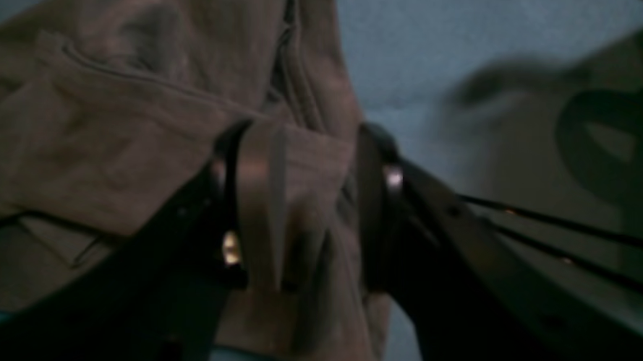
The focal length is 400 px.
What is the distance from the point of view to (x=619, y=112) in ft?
0.55

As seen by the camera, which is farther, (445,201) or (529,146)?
(529,146)

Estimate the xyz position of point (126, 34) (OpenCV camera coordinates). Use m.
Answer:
(-0.085, -0.064, 0.170)

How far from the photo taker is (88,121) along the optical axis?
171mm

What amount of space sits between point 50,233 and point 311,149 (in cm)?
13.8

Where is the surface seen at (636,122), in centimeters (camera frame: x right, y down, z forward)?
(13.2, -2.4, 16.6)

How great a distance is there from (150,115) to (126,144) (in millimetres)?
20

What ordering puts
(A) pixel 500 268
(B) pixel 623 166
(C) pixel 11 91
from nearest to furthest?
(A) pixel 500 268, (B) pixel 623 166, (C) pixel 11 91

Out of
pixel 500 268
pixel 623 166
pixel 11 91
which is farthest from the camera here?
pixel 11 91

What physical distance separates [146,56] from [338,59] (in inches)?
3.40

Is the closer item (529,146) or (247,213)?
(247,213)

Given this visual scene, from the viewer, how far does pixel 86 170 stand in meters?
0.18

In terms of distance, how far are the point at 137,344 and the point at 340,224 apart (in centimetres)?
11.9

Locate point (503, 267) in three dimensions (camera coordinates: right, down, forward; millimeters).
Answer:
(30, 14, 65)

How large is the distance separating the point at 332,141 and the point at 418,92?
0.05 metres

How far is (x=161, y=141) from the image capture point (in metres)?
0.16

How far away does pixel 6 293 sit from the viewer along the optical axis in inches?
8.26

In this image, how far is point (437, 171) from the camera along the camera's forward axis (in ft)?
0.60

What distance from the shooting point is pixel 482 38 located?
17.7 cm

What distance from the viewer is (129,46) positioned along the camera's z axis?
0.548ft

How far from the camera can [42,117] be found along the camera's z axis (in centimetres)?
18.1

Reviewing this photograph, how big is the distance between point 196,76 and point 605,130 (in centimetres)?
18.4

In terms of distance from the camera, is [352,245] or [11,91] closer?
[352,245]
